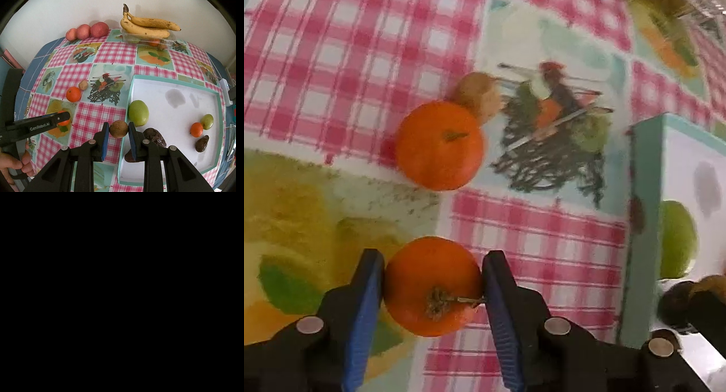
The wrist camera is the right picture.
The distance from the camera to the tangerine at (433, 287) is 0.107 m.
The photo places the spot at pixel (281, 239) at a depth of 0.133 m.
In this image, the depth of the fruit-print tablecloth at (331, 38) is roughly 0.150 m.
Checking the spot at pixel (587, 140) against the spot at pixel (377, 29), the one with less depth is the spot at pixel (377, 29).
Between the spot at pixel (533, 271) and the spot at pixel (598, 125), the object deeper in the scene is the spot at pixel (598, 125).
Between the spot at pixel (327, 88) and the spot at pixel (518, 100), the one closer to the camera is the spot at pixel (327, 88).
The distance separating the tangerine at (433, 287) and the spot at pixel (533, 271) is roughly 0.091 m.
